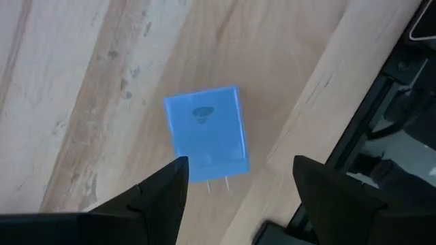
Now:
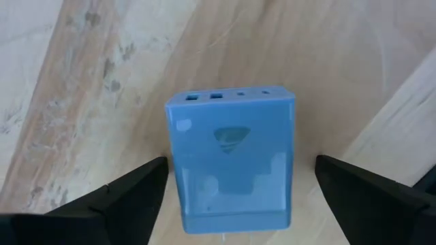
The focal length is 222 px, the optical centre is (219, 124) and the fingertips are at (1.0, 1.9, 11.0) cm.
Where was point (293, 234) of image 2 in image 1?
[261, 190]
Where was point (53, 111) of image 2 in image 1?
[87, 117]
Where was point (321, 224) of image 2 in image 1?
[281, 180]
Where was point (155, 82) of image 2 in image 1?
[154, 90]
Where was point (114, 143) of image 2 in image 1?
[129, 136]
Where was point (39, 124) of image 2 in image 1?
[78, 126]
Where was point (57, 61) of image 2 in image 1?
[90, 83]
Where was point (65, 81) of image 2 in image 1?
[95, 96]
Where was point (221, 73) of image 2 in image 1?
[196, 80]
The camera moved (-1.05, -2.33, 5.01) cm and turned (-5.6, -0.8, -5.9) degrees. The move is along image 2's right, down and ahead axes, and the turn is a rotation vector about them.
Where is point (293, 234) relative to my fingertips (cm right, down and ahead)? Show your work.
Match in image 1: (261, 190)
Lens distortion: small
Corrected for the turn = (261, 190) rotated by (5.6, 0.8, 5.9) degrees = (257, 171)
Shift in y = 171 - 234 = -63 px
Pixels from centre = 171 - 124 = 47 px
Depth = (focal length × move down - pixels from centre × move ahead) / shift = (222 × (-2.33) - 47 × 5.01) / (-63) = (-517.26 - 235.47) / (-63) = -752.73 / (-63) = 11.9 cm
Right of the camera = (x - centre x) × depth / focal length = (293 - 219) × 11.9 / 222 = 4.0 cm
Down from the camera = (y - centre y) × depth / focal length = (234 - 124) × 11.9 / 222 = 5.9 cm
Offset = (right, down, depth) - fingertips = (4.0, 5.9, 11.9) - (1.0, 1.9, 11.0) = (3.0, 4.0, 0.9) cm
Between the fingers? no
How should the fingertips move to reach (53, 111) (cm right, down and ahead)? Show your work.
Match in image 1: (87, 117)
Lens distortion: small
Corrected for the turn = (87, 117) rotated by (5.6, 0.8, 5.9) degrees = (92, 82)
Shift in x = 92 - 53 = 39 px
Pixels from centre = 92 - 219 = -127 px
Depth = (focal length × move right - pixels from centre × move ahead) / shift = (222 × (-1.05) - (-127) × 5.01) / 39 = (-233.1 - (-636.27)) / 39 = 403.17 / 39 = 10.3 cm
Right of the camera = (x - centre x) × depth / focal length = (53 - 219) × 10.3 / 222 = -7.7 cm
Down from the camera = (y - centre y) × depth / focal length = (111 - 124) × 10.3 / 222 = -0.6 cm
Offset = (right, down, depth) - fingertips = (-7.7, -0.6, 10.3) - (1.0, 1.9, 11.0) = (-8.7, -2.5, -0.7) cm
Between the fingers? no
